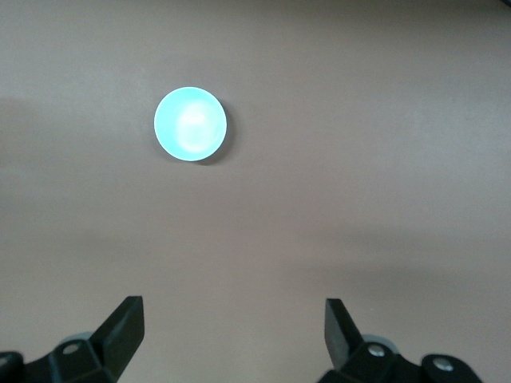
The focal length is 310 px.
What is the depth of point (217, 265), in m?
0.584
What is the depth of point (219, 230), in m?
0.575
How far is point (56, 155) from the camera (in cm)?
56.5
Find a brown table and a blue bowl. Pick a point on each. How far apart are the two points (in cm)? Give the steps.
Brown table: at (376, 168), depth ≈ 55.4 cm
Blue bowl: at (189, 124), depth ≈ 54.4 cm
Gap across the image ≈ 34.2 cm
Depth gap = 55.4 - 54.4 = 1.0 cm
Distance = √(gap across the image² + depth gap²) = √(34.2² + 1.0²) = 34.2 cm
